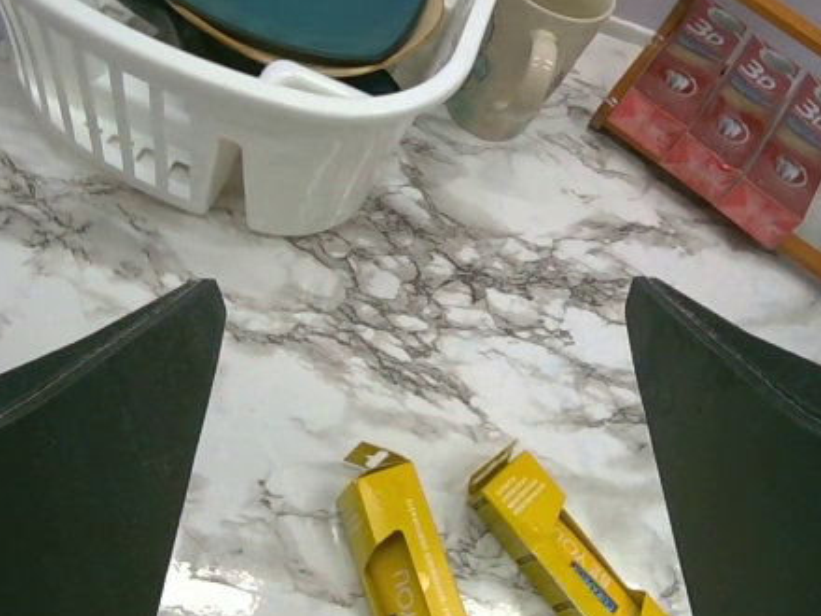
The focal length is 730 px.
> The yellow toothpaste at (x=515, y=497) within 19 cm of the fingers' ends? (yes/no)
no
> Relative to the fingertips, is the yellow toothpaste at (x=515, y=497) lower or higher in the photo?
lower
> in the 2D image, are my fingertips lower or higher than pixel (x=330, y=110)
lower
